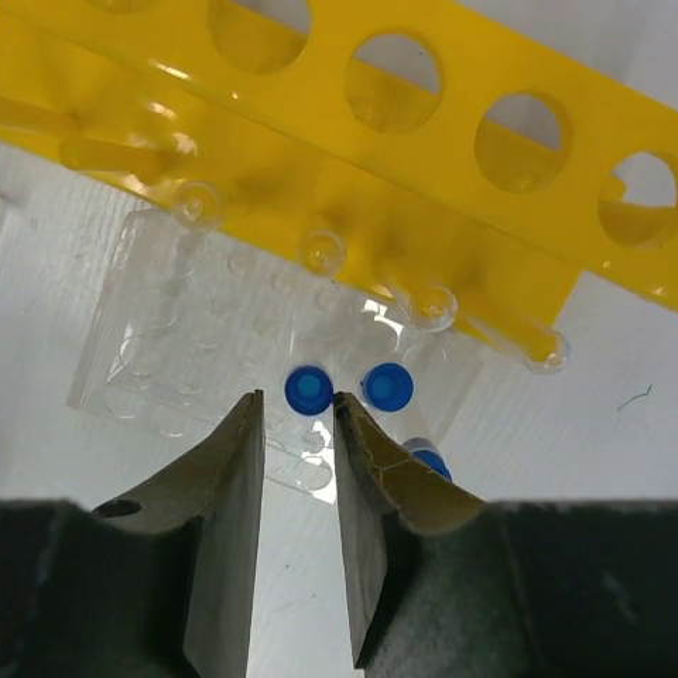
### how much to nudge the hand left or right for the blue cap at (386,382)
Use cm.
Estimate: 2.3 cm to the right.

